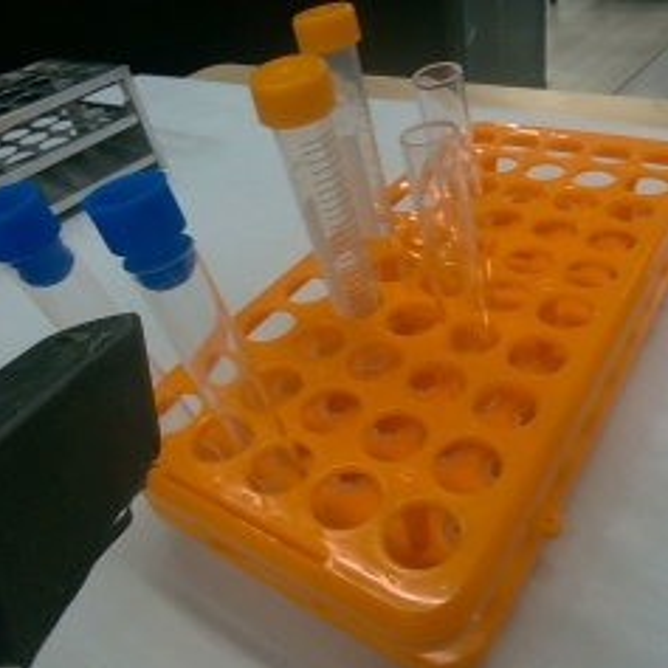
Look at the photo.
Operator: Work out whether the orange cap at (294,94) or the metal tube rack at (49,125) is the more distant one.
Robot: The metal tube rack
Operator: Based on this photo, what's the distance between the orange cap at (294,94) and the blue cap at (9,221) (mm)?
Robot: Roughly 70 mm
Operator: Could you tell me the width of the orange cap at (294,94) (mm)?
Robot: Roughly 20 mm
Operator: From where this photo was taken, how far away is the blue cap at (9,221) (mm)?
Robot: Roughly 126 mm
